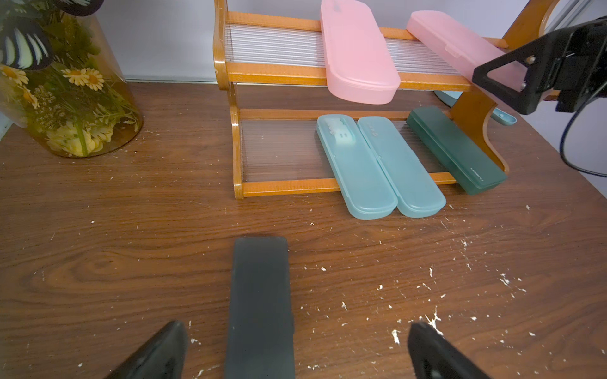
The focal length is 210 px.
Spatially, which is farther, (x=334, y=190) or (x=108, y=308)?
(x=334, y=190)

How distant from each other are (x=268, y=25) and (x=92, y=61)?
0.24m

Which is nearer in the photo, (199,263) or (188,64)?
(199,263)

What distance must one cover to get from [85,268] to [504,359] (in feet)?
1.72

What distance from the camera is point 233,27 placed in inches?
11.22

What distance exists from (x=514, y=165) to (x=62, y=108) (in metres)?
0.81

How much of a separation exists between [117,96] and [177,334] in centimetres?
39.2

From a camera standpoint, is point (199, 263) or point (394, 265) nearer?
point (199, 263)

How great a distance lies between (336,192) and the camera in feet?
1.19

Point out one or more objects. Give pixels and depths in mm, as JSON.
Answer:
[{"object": "orange-brown shelf", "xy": [279, 77], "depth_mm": 228}, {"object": "black case", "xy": [260, 304], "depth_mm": 230}, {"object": "dark green case", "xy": [457, 151], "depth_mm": 390}]

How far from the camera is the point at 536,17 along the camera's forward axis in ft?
1.12

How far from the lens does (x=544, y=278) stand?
333mm

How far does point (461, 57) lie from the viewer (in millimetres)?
287

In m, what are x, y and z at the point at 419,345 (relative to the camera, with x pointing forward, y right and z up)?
(0.085, 0.047, -0.053)

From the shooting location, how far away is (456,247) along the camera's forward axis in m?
0.34

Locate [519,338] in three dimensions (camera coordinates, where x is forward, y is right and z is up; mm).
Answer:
(280, 286, -166)

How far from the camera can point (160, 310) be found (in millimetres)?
241

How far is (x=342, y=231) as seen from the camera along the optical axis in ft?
1.06
